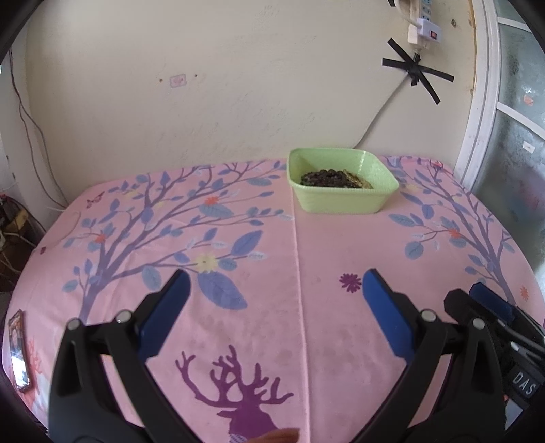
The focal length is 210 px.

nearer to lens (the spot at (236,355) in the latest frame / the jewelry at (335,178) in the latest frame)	The spot at (236,355) in the latest frame
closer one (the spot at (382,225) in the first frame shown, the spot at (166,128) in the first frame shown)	The spot at (382,225) in the first frame shown
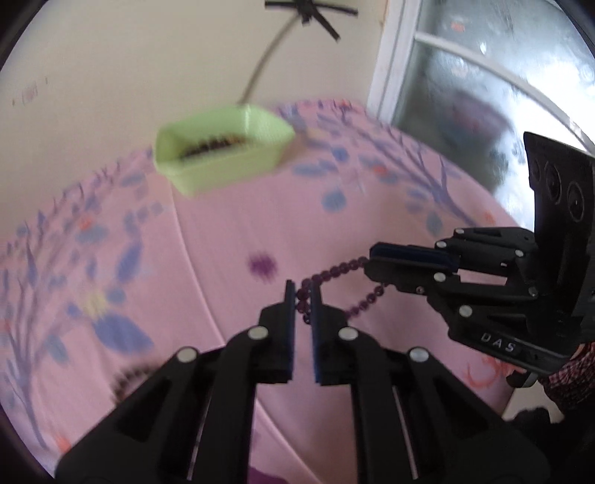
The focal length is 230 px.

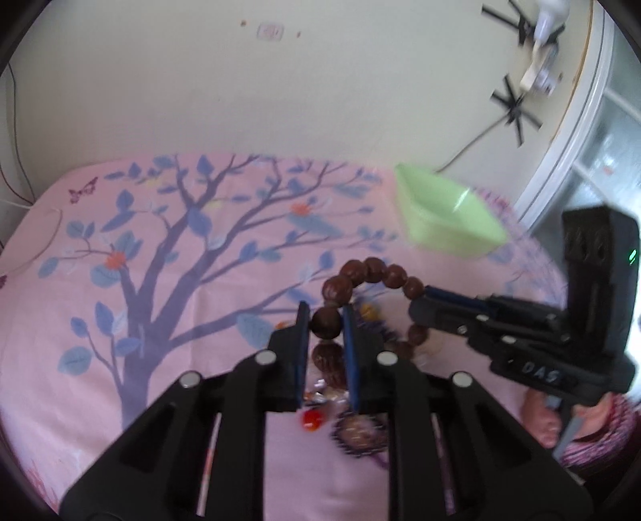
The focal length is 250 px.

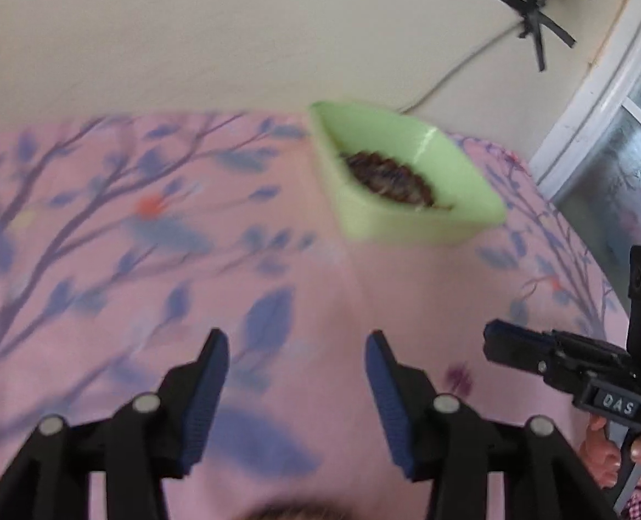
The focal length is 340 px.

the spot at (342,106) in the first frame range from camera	15.0 inches
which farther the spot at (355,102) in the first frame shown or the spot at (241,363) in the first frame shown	The spot at (355,102) in the first frame shown
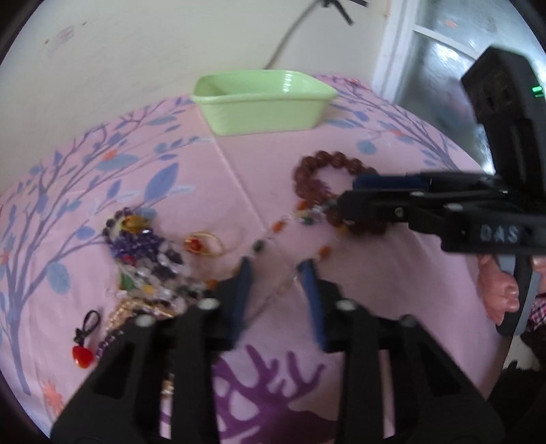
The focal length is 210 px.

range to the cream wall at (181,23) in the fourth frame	9.1 inches
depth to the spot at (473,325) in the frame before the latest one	10.1 inches
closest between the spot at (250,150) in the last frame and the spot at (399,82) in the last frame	The spot at (250,150) in the last frame
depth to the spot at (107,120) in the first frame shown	13.4 inches
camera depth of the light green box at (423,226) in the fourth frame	10.2 inches
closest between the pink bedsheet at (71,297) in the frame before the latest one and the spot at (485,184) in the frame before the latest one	The pink bedsheet at (71,297) in the frame before the latest one
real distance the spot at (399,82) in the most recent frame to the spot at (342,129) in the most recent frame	17.0 inches
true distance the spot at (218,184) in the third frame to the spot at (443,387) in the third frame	13.3 inches
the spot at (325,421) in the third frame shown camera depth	5.8 inches
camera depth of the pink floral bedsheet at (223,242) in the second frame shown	8.3 inches
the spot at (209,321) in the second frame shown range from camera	6.3 inches
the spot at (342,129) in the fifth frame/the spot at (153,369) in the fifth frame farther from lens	The spot at (342,129) in the fifth frame
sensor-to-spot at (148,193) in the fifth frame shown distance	6.4 inches
